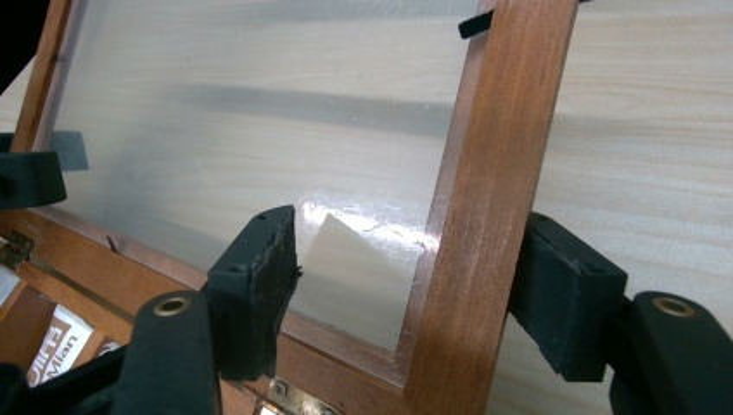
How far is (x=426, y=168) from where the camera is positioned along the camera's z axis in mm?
179

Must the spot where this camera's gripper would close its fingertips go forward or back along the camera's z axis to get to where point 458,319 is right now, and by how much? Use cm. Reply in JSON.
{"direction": "back", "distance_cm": 3.4}

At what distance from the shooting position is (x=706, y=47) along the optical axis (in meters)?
0.16

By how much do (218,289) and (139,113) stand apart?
0.29 meters

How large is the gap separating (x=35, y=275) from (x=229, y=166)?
10.5 cm

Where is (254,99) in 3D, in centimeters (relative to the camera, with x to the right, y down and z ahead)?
(-7.3, -7.3, 24.9)

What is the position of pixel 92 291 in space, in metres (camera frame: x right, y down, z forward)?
(-0.108, 0.033, 0.148)

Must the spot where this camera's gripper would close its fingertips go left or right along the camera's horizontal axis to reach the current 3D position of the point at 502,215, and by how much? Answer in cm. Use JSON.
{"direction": "right", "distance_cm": 1.9}

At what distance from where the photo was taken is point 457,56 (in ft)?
0.67

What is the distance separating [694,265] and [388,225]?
0.365ft

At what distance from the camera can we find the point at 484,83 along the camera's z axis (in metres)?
0.08

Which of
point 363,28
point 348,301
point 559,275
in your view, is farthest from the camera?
point 363,28

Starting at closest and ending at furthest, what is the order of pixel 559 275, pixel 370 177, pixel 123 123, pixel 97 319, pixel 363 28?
pixel 559 275 → pixel 97 319 → pixel 370 177 → pixel 363 28 → pixel 123 123

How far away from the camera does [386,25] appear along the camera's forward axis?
23.6 centimetres

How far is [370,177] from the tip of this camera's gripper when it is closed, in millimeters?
79

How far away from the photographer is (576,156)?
0.16 meters

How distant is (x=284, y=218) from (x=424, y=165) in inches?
4.02

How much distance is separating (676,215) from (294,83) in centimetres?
20.8

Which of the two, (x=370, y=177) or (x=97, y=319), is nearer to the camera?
(x=97, y=319)

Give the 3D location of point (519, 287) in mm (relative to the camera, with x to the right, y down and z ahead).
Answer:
(34, 17, 82)

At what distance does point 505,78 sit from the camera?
0.264 ft

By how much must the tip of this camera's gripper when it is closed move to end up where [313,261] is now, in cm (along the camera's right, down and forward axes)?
(-3.3, 1.7, 6.5)

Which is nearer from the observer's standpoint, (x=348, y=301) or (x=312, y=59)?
(x=348, y=301)

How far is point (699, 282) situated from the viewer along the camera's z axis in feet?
0.40

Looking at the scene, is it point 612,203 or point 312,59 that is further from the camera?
point 312,59

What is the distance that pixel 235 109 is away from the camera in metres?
0.25
